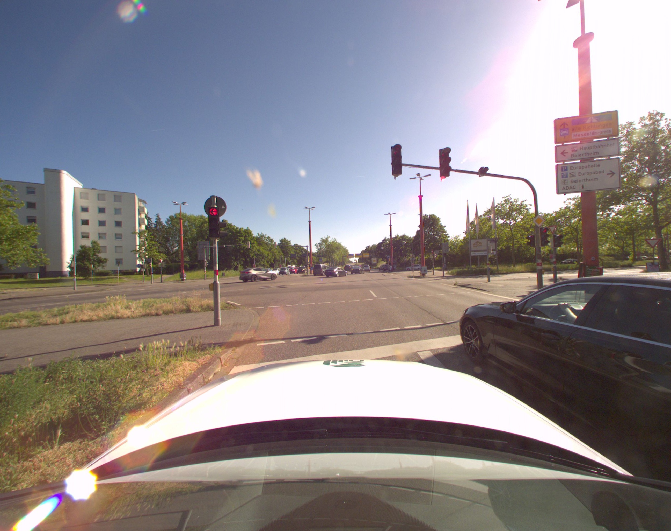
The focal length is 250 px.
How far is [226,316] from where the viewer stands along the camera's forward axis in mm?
8226

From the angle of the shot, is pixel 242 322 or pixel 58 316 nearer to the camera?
pixel 242 322

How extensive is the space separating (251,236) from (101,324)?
64.1 m

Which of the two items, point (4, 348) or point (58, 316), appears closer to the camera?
point (4, 348)

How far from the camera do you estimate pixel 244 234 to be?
6408 cm

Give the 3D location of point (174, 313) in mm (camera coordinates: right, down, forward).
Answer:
(-5962, 1769, 9052)

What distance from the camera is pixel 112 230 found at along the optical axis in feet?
180

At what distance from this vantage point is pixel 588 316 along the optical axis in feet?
7.24

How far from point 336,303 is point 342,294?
9.78ft

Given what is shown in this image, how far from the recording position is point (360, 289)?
1586 cm

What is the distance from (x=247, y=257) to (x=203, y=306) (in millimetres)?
65955

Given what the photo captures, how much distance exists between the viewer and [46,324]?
787 cm

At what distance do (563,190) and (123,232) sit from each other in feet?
241

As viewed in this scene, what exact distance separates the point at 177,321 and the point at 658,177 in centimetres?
3402

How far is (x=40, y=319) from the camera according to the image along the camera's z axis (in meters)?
8.07

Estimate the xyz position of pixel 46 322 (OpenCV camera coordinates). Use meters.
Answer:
(-9.23, 1.82, 7.88)

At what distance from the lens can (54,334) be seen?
6.47m

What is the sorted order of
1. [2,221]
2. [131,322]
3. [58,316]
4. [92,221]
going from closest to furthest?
1. [131,322]
2. [58,316]
3. [2,221]
4. [92,221]

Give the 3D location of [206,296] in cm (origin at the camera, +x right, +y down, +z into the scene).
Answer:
(-536, 129, 1010)

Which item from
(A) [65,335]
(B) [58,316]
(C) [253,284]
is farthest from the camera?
(C) [253,284]

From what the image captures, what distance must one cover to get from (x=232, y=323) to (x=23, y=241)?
162ft

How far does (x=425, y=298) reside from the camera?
11599mm

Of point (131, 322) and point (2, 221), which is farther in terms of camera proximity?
point (2, 221)
